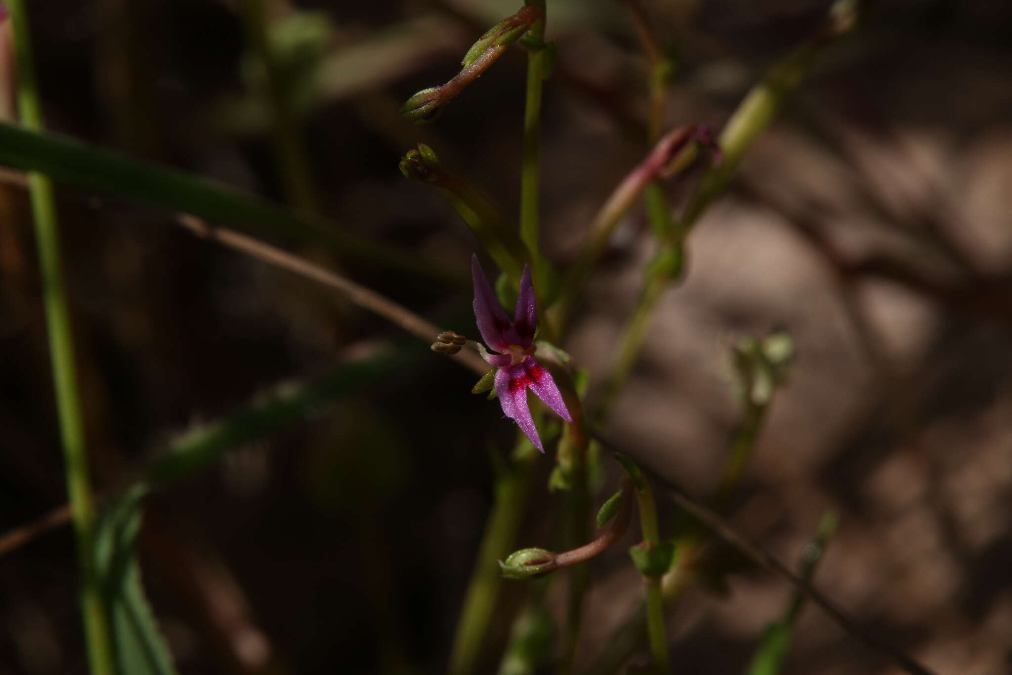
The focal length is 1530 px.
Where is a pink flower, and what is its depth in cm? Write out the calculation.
Pixel: (515, 352)
Endpoints: (477, 257), (543, 449)
Size in pixels = sqrt((543 - 477)^2 + (449 - 257)^2) = 203 px
Physical size ≈ 1.3 cm
Depth = focal length * physical size / size in pixels = 1530 * 1.3 / 203 = 9.8 cm
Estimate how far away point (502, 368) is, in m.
0.099
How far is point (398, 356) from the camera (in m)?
0.140
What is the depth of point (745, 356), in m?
0.124
